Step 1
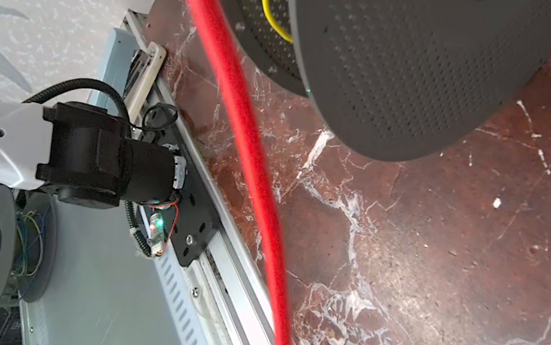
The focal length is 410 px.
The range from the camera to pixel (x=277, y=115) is 37.8 centimetres.
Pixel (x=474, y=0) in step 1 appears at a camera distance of 16.0 centimetres.
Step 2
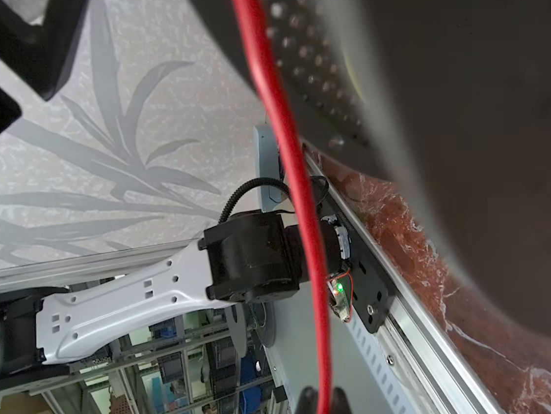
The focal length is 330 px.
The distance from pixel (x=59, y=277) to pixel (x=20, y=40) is 63.2 centimetres.
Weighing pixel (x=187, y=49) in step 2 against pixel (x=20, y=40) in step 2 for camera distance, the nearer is pixel (x=20, y=40) in step 2.
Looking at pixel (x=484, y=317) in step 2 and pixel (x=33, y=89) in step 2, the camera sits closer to pixel (x=33, y=89) in step 2.
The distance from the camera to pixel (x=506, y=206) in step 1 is 23.1 centimetres.
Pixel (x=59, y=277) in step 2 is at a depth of 66.7 centimetres.
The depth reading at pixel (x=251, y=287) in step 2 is 31.6 centimetres.
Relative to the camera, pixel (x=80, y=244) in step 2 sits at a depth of 67.0 centimetres.
